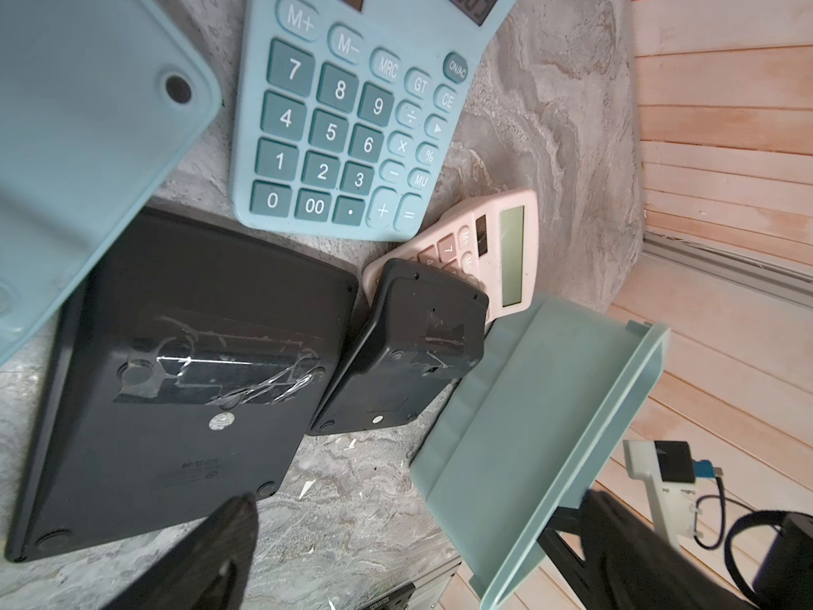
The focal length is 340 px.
relative position of the pink calculator near (482,240) wrt fingertips in gripper coords
A. 49 millimetres to the right / 17 millimetres up / 191 millimetres forward
B. 49 millimetres to the left / 17 millimetres up / 191 millimetres forward
A
For the next grasp on the teal calculator near (356,72), shift left or shift right?
A. left
B. right
A
How far away from the viewer does the teal calculator near (356,72) sit?
A. 591 millimetres
B. 299 millimetres
C. 152 millimetres
C
Would you say the end effector should go up or down, in its camera view, to point directly at the teal calculator near (356,72)?
A. down
B. up
B
